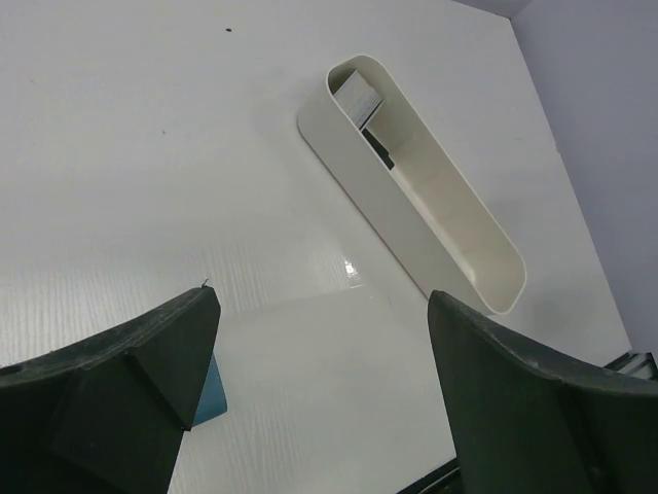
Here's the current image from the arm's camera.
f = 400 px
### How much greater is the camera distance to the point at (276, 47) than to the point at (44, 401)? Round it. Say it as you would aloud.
seventeen inches

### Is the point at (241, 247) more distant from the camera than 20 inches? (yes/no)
no

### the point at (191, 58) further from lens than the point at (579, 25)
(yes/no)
no

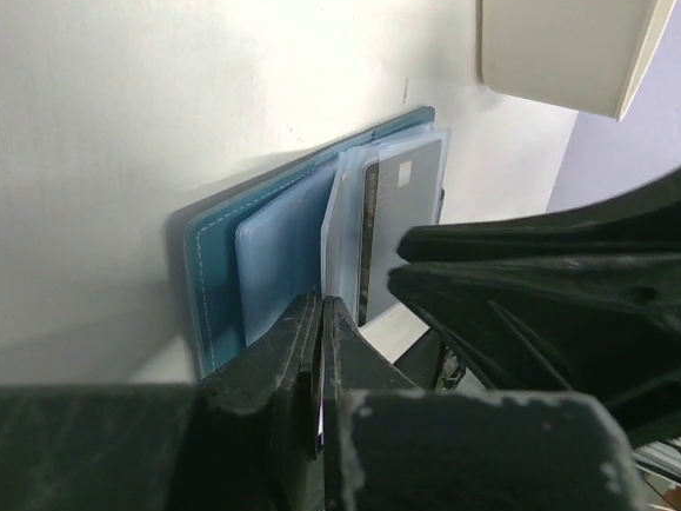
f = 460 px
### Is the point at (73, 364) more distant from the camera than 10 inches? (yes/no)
no

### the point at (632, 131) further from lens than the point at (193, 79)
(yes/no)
yes

